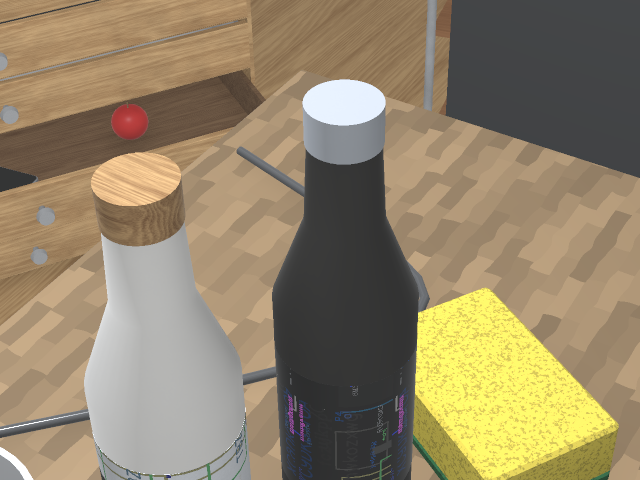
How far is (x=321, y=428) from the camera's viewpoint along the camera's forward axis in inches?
20.59

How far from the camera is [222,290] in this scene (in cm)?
72.3

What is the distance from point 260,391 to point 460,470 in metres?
0.125

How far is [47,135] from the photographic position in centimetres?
209.9

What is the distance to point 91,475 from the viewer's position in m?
0.619

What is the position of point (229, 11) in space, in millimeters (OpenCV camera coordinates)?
(-144, -363, 1999)

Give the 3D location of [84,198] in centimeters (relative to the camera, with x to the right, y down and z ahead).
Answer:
(-35.7, -6.3, 190.5)

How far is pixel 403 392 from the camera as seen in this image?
523 mm

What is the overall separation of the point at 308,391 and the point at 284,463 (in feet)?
0.211

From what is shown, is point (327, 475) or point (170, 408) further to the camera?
point (327, 475)

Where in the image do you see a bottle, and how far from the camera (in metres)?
(345, 304), 0.484 metres

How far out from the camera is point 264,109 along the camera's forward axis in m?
0.866

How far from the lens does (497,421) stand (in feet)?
1.933

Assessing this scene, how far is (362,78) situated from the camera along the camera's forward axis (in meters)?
2.585

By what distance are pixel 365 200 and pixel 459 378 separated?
6.87 inches

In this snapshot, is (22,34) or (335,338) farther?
(22,34)

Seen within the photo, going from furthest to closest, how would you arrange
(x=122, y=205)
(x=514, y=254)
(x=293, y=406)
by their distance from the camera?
(x=514, y=254), (x=293, y=406), (x=122, y=205)
